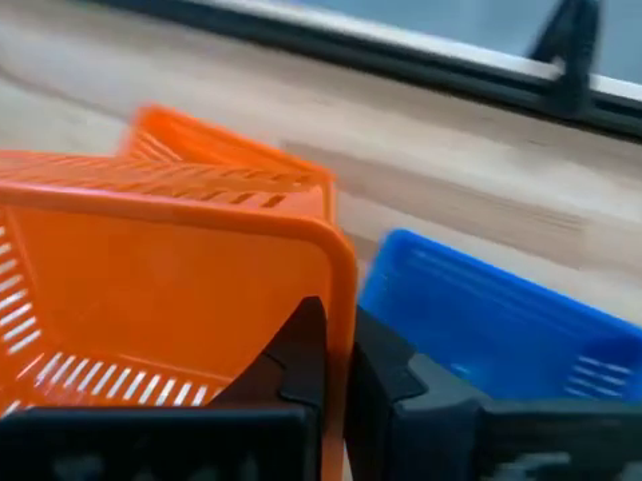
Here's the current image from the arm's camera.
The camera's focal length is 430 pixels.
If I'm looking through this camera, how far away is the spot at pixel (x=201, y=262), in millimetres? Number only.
155
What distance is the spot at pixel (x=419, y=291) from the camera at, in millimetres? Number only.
310
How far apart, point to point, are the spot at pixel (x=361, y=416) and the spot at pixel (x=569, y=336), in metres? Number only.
0.264
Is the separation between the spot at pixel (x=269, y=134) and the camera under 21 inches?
Yes.
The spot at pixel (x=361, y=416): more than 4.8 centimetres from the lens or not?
Yes.
